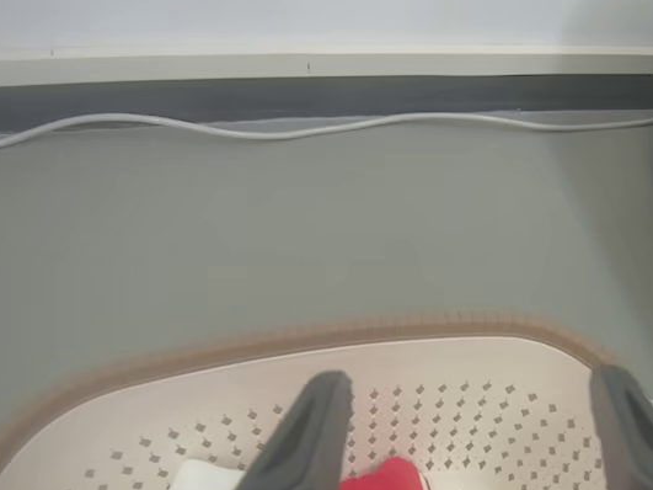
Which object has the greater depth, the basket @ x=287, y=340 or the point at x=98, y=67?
point at x=98, y=67

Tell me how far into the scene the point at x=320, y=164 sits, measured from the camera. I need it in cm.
62.8

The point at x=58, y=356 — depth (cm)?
48.7

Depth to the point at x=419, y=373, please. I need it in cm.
31.7

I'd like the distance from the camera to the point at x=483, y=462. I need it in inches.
14.4

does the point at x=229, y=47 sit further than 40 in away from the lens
no

